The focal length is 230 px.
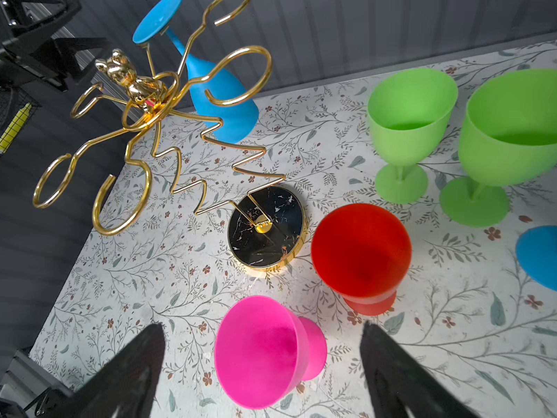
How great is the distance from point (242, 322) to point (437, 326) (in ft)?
0.801

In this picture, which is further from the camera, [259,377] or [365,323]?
[365,323]

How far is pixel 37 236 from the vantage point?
0.591m

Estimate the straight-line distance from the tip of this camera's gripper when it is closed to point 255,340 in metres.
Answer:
0.190

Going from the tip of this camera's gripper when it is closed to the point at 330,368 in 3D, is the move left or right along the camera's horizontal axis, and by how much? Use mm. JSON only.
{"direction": "right", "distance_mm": 75}

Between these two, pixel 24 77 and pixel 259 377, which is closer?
pixel 259 377

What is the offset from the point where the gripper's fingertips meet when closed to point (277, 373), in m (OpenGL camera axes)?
(0.003, -0.115, -0.159)

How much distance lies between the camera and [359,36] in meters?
0.490

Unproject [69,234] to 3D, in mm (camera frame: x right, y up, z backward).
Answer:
(-622, -70, -656)

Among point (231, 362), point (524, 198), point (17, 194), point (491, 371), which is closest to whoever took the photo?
point (231, 362)

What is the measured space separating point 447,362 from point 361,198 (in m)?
0.228

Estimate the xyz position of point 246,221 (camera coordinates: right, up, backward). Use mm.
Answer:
(-65, -21, -453)

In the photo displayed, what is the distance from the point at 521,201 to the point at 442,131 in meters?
0.173

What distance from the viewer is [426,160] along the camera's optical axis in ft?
1.303

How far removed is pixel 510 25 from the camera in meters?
0.435

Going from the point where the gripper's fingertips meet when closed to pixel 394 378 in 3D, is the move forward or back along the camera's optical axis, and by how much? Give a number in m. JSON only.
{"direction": "back", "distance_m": 0.020}

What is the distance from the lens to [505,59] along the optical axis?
1.379 feet

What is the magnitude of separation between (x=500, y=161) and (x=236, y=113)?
30.0 centimetres

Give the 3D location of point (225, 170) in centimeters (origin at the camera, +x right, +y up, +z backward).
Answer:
(-13.1, 8.8, -55.9)

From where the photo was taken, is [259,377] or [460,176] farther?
[460,176]

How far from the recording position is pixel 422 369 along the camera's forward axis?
0.072m

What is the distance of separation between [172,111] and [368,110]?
0.214 m

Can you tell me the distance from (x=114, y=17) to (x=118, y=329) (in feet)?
2.253

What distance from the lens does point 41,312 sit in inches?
23.76

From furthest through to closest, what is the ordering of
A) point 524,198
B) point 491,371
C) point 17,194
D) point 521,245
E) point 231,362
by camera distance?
point 17,194 > point 524,198 > point 521,245 > point 491,371 > point 231,362

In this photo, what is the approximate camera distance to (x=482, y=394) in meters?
0.271

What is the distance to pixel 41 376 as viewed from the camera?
0.499 meters
